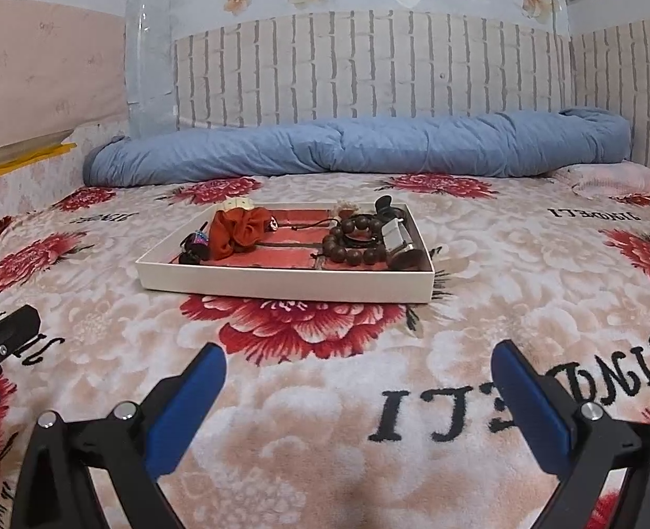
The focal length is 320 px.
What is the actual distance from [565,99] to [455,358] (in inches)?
58.65

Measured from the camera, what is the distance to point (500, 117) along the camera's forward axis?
853mm

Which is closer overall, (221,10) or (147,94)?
(221,10)

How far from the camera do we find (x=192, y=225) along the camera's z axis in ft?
1.526

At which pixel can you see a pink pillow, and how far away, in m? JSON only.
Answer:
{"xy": [613, 179], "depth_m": 0.630}

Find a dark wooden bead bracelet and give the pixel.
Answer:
[356,240]

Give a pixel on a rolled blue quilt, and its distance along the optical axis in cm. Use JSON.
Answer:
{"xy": [356, 145], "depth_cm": 85.9}

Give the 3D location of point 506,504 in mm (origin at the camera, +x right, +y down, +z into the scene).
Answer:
(89, 127, 113)

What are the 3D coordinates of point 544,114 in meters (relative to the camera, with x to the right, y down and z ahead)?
(0.699, -0.480, 0.780)

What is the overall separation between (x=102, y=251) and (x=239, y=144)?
573 mm

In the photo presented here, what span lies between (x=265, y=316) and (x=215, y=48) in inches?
53.39

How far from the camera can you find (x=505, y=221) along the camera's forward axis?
1.495 feet

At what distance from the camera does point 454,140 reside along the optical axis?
816 mm

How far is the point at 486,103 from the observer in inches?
43.55

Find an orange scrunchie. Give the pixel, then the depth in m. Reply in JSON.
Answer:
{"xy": [238, 229], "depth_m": 0.409}

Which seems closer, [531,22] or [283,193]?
[283,193]

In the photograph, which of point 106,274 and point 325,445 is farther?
point 106,274

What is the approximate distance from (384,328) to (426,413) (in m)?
0.101

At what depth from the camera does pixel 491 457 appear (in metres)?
0.145

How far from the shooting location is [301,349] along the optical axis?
0.848 ft

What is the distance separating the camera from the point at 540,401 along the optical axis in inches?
2.67
